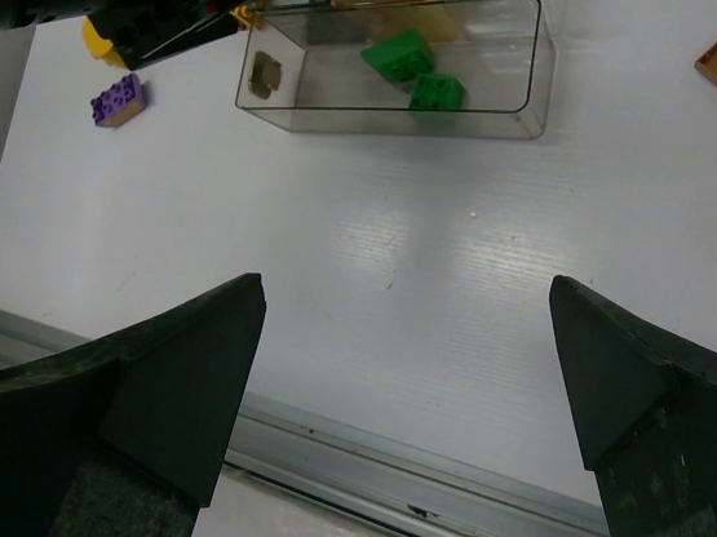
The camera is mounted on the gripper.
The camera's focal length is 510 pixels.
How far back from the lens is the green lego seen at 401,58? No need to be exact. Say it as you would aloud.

Thirty-eight centimetres.

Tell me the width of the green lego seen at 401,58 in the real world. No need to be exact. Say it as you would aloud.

Four centimetres.

